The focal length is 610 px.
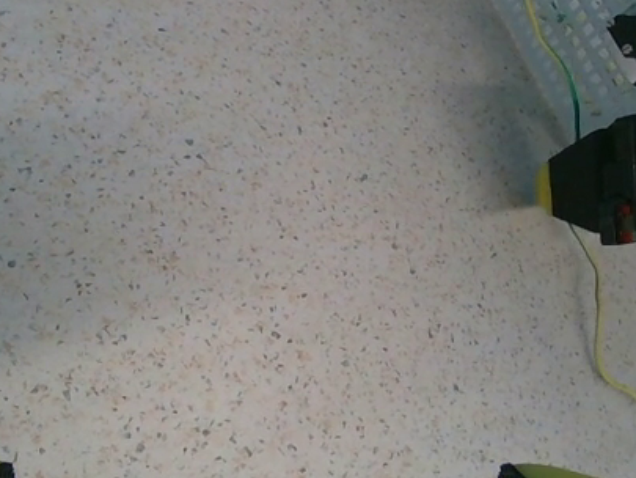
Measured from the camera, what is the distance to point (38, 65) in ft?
0.903

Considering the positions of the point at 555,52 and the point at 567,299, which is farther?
the point at 555,52

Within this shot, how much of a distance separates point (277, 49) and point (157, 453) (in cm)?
24.2

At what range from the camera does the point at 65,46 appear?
0.288 metres

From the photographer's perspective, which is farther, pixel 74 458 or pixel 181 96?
pixel 181 96

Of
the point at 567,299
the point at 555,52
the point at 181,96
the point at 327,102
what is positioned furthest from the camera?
the point at 555,52

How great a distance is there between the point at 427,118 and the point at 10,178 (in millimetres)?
272

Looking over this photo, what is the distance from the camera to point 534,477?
0.277ft

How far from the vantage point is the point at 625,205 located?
0.339 metres

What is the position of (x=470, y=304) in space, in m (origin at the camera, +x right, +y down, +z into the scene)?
(0.088, 0.038, 0.368)

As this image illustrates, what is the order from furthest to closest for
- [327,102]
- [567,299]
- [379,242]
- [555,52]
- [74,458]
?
1. [555,52]
2. [567,299]
3. [327,102]
4. [379,242]
5. [74,458]

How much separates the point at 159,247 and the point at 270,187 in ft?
0.245

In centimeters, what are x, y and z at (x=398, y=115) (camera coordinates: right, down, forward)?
(5.0, -7.8, 40.4)

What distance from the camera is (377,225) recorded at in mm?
354

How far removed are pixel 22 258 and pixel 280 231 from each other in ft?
0.417

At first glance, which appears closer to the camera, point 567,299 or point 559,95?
point 567,299

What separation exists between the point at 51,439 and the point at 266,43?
25.1 centimetres

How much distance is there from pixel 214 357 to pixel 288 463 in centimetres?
5.6

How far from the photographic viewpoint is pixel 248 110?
33.6 cm

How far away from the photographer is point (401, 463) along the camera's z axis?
11.66 inches

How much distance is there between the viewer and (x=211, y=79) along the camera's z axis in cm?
33.0

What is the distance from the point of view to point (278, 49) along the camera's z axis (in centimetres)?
36.9

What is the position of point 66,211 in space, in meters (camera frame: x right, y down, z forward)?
(-0.108, -0.012, 0.254)
